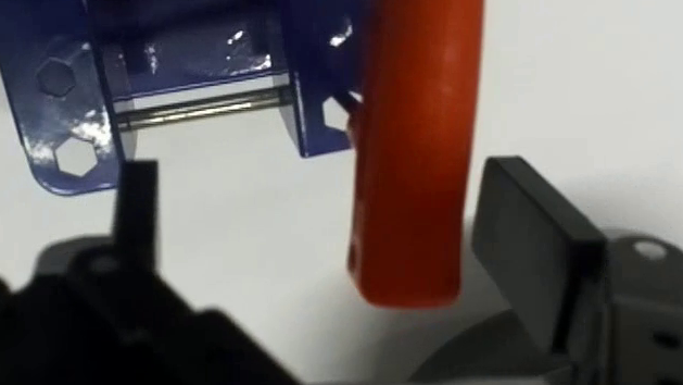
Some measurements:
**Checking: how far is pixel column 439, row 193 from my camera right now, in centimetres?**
15 centimetres from the camera.

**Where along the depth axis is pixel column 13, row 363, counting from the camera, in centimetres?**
9 centimetres from the camera.

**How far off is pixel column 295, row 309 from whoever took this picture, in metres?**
I'd estimate 0.33 metres.

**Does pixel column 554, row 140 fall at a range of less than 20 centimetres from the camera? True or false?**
False

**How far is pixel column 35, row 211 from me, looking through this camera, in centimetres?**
Its depth is about 29 centimetres.

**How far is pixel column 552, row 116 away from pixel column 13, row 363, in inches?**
That's roughly 11 inches.

